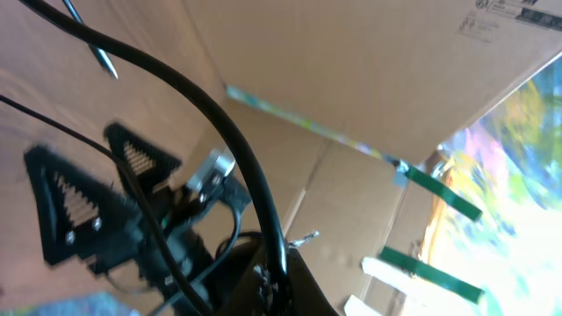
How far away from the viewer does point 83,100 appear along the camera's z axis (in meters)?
0.574

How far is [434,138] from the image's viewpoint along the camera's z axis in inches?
28.99

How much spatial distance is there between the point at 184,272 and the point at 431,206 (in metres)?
0.876

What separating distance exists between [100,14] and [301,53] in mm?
423

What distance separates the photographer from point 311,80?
30.39 inches

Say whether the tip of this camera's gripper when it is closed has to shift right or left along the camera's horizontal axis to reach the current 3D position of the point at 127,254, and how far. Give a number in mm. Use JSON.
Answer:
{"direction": "left", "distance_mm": 117}

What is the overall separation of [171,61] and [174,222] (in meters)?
0.648

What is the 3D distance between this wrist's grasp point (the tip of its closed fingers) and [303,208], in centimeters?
88.0

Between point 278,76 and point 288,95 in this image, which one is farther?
point 288,95

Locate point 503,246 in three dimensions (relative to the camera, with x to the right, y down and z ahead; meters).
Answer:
(0.669, 0.265, 0.852)

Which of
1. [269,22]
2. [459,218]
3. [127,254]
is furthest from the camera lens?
[459,218]

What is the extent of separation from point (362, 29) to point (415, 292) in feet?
2.473

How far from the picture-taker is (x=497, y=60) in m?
0.471

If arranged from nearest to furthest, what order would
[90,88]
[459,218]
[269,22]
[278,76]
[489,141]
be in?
[90,88] → [269,22] → [278,76] → [459,218] → [489,141]

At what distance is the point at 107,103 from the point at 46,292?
1.587ft

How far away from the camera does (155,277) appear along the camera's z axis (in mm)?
247

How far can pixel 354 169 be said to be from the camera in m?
0.982

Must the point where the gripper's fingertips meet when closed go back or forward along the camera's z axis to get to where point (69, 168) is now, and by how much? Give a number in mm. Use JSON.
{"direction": "forward", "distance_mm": 94}

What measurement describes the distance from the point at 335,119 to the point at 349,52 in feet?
1.003

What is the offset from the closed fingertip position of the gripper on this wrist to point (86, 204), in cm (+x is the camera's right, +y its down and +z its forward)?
(-13.2, -0.2, 9.7)

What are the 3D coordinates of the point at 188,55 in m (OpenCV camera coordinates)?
(-0.271, -0.297, 0.821)

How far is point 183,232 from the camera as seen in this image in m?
0.253

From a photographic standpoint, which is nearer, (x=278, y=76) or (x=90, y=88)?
(x=90, y=88)

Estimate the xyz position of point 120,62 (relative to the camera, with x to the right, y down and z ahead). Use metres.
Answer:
(-0.353, -0.210, 0.619)

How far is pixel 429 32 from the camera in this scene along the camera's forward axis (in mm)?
482

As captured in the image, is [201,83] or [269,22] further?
[201,83]

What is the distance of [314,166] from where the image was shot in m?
1.000
